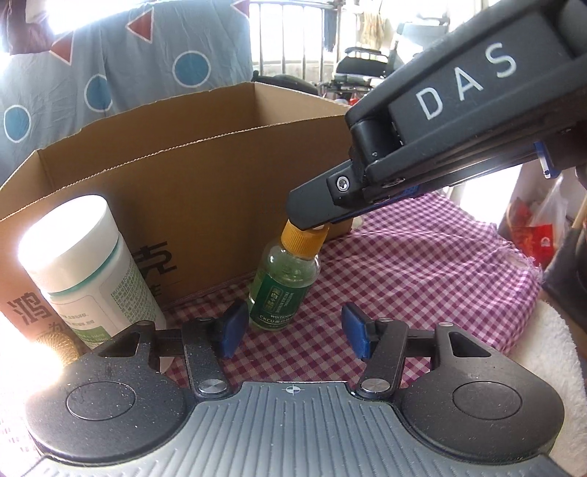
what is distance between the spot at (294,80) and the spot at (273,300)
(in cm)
Close to 112.7 cm.
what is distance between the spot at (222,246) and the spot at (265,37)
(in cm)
Close to 160.7 cm.
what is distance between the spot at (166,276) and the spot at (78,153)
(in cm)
Close to 22.3 cm.
